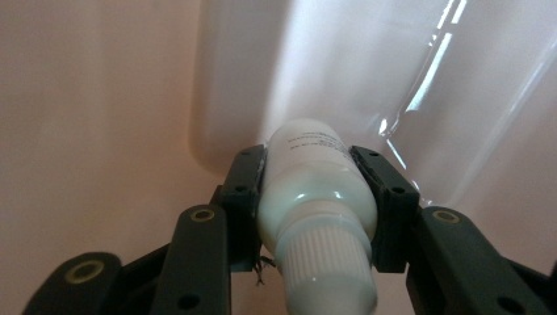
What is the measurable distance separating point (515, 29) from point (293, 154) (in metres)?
0.105

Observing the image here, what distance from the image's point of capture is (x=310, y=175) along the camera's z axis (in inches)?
2.90

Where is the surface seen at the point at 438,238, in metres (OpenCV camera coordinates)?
(0.035, 0.018, 0.062)

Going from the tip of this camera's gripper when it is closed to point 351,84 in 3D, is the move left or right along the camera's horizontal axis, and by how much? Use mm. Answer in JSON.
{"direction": "right", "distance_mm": 23}

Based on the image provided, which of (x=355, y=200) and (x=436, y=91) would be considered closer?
(x=355, y=200)

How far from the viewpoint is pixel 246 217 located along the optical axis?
0.077 m

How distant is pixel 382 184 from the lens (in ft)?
0.257

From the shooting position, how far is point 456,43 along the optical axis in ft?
0.376

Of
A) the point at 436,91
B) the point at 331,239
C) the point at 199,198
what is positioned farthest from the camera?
the point at 199,198

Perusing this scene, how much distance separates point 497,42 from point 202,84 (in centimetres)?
12.3

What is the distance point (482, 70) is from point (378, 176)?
80 millimetres

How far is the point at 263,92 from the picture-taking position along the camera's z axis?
0.423 ft

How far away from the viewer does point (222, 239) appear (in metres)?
0.063

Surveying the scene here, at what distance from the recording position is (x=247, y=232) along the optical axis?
0.255ft

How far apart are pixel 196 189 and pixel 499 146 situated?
0.495 ft

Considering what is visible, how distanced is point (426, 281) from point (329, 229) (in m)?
0.026

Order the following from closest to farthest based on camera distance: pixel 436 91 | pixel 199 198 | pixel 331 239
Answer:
pixel 331 239 < pixel 436 91 < pixel 199 198

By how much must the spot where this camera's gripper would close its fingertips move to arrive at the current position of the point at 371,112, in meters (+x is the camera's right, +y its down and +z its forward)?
(0.034, -0.027, 0.018)

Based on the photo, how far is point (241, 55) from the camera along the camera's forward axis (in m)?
0.122

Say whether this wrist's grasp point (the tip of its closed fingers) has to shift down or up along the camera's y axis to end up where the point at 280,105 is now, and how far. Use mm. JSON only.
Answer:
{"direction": "up", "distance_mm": 30}

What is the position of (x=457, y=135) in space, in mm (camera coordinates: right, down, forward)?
(84, -10, 133)

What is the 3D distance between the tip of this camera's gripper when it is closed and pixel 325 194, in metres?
0.040

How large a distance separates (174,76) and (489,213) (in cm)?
16.1

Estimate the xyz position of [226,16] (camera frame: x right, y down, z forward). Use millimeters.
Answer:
(-21, -57, 115)

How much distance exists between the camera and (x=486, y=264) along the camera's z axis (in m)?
0.055

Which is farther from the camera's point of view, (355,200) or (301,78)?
(301,78)

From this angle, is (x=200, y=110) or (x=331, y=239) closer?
(x=331, y=239)
